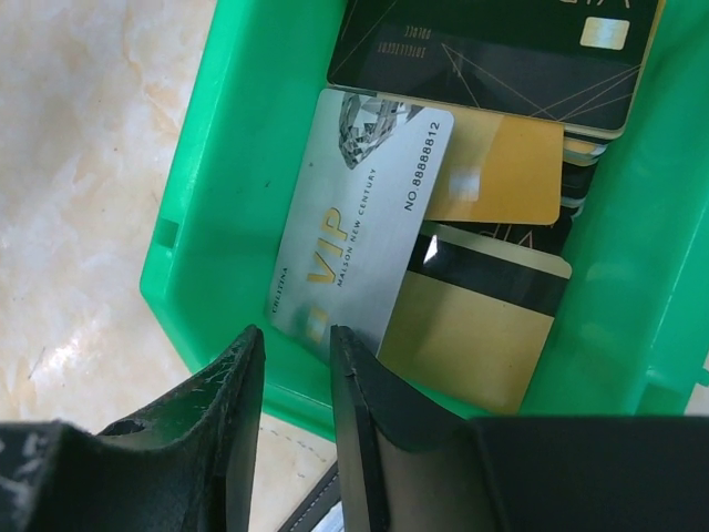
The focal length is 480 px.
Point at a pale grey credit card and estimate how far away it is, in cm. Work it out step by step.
Pixel: (378, 139)
Edge pixels: (322, 356), (389, 100)
Size in pixels = √((389 - 322)² + (356 - 100)²) = 265 px
Real size ≈ 8.2 cm
Depth = focal length × real size / size in pixels = 480 × 8.2 / 265 = 14.9 cm
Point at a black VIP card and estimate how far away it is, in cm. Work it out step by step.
Pixel: (527, 58)
Edge pixels: (329, 69), (639, 69)
Size in pixels = 639 - 329 = 310 px
Real size ≈ 8.7 cm
Depth = focal length × real size / size in pixels = 480 × 8.7 / 310 = 13.5 cm
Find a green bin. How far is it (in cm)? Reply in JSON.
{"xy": [688, 171], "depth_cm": 9.7}
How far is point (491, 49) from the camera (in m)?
0.139
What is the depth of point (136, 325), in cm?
21.8
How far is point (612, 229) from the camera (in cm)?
12.8
